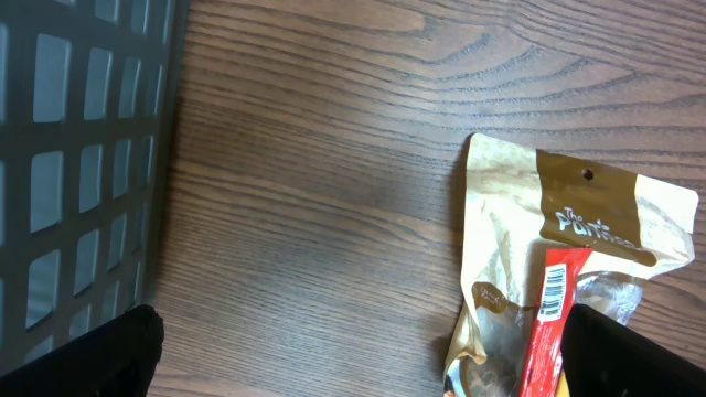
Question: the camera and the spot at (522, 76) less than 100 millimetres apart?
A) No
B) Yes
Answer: A)

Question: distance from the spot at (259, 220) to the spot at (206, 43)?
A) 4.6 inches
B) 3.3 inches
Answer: A)

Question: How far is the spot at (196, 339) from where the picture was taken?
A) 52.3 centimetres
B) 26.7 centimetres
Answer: B)

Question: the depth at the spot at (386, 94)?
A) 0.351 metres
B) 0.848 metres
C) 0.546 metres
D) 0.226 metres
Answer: D)

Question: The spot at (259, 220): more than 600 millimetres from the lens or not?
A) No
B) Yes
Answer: A)

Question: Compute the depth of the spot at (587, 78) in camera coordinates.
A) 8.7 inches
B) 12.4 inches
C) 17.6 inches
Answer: A)

